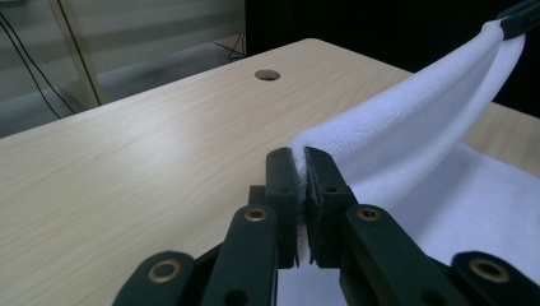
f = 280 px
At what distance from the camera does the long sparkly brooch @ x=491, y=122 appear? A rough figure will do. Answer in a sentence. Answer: No long sparkly brooch in view, so I can't say.
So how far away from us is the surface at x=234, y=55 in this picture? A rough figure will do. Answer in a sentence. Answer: The camera sees the surface at x=234, y=55 at a depth of 86 inches.
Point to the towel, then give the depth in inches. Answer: x=409, y=128, 8 inches
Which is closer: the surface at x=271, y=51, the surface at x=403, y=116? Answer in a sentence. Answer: Out of the surface at x=271, y=51 and the surface at x=403, y=116, closest to the camera is the surface at x=403, y=116.
